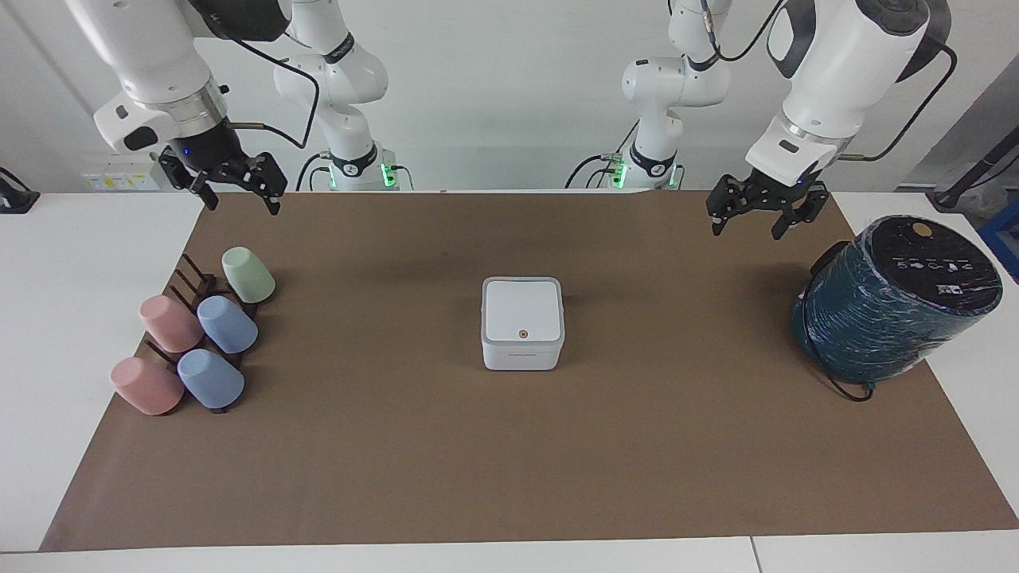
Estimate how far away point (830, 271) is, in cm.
91.6
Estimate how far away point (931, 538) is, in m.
0.80
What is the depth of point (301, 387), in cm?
92.1
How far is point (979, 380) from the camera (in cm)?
97.1
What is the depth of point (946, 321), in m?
0.77
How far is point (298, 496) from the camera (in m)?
0.81
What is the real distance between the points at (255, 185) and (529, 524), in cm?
65.8
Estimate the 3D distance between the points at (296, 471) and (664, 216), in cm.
95.9
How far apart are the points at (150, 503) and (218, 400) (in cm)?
18.1
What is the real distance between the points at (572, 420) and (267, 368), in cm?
59.3
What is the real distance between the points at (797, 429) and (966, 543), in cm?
28.6
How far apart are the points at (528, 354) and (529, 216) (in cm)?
42.7
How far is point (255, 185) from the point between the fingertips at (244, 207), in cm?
7.4
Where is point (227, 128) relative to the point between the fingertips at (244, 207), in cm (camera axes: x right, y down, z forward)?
4.5, -7.7, -12.2
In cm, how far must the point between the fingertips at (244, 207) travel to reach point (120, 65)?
25.9
